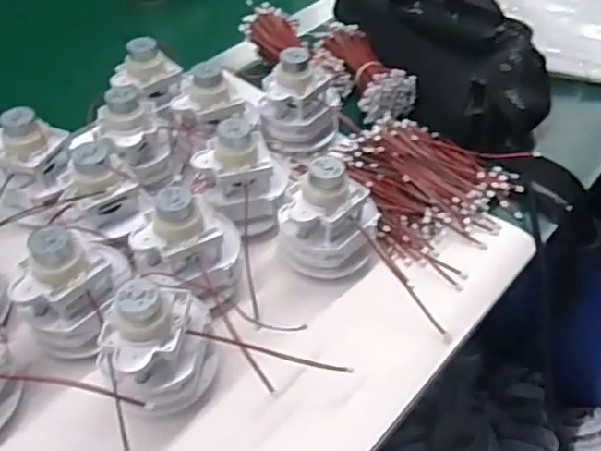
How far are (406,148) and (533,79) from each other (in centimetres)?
14.6

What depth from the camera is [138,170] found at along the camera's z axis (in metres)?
0.457

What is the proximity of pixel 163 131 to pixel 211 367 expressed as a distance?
0.212 metres

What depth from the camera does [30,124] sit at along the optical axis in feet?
1.418

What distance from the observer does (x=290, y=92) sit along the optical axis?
0.498m

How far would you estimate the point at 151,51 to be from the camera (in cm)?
50.8

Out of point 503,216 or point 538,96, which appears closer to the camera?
point 503,216

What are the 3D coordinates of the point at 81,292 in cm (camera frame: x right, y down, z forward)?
(-13.4, 4.1, 36.2)

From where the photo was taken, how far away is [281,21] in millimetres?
623

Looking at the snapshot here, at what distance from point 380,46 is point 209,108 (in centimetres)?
21.5

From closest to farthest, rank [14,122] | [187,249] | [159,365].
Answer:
[159,365], [187,249], [14,122]

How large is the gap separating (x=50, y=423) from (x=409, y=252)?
271 millimetres

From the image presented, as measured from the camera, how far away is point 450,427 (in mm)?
704

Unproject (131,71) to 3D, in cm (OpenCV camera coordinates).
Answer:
(-14.6, -13.2, 51.1)

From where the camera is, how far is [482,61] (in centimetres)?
53.6

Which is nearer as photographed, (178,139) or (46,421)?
(46,421)

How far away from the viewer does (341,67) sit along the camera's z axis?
22.73 inches

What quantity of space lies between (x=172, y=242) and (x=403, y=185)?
205mm

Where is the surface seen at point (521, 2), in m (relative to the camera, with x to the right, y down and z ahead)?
(0.255, -0.257, 0.685)

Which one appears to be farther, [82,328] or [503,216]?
[503,216]

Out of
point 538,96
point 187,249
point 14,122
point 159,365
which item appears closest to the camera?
point 159,365

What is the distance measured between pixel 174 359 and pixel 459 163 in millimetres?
299

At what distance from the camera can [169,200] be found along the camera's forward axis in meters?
0.371
